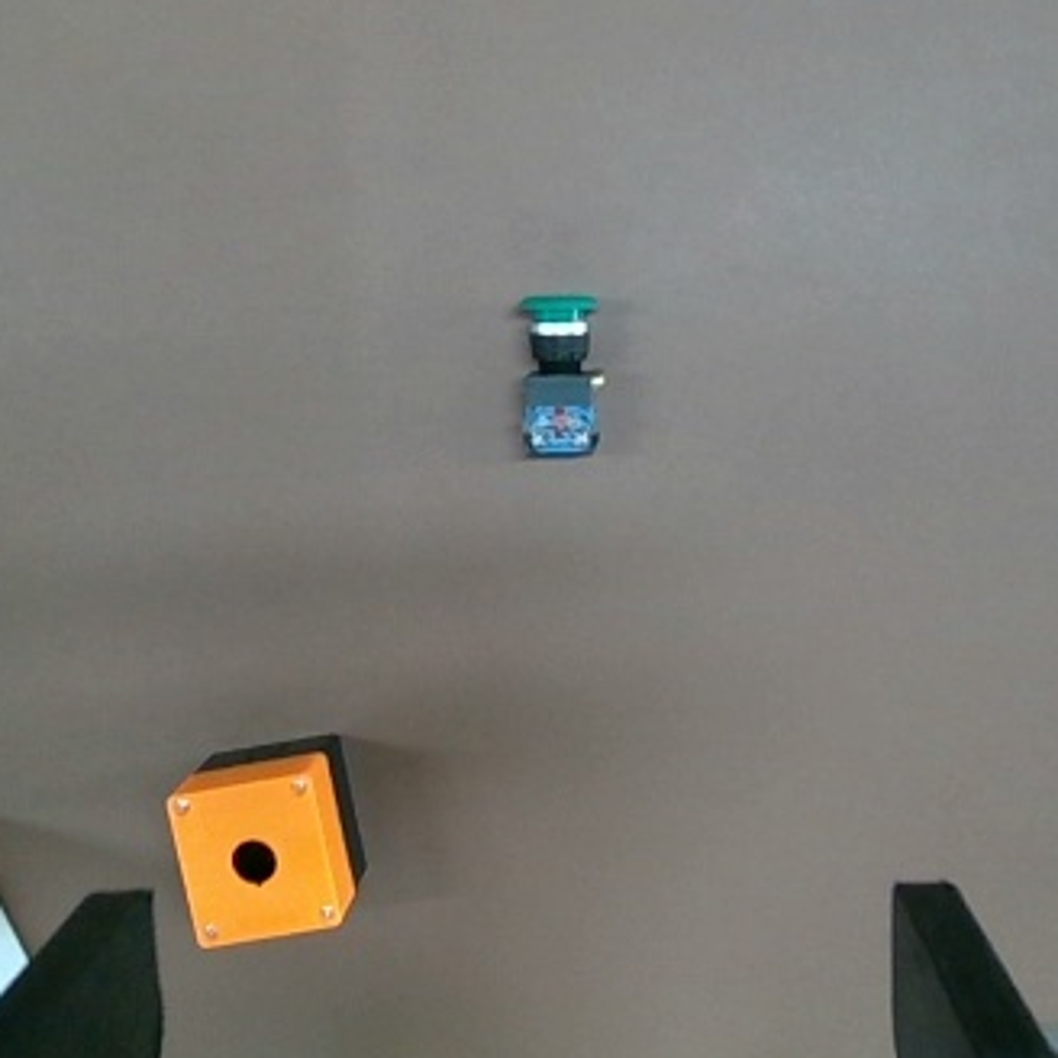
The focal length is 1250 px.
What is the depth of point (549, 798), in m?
0.658
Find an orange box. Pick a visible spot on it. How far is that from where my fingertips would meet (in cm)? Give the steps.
Where the fingertips would meet: at (525, 907), depth ≈ 16.4 cm
Orange box: at (266, 833), depth ≈ 59.8 cm
Forward = object depth - fingertip depth = 59.8 - 16.4 = 43.4 cm
Right of the fingertips ≈ -15.3 cm
Down from the fingertips ≈ 12.3 cm
Distance = √(forward² + right² + down²) = √(43.4² + (-15.3)² + 12.3²) = 47.6 cm
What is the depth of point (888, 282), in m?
0.629
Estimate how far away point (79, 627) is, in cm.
65.3
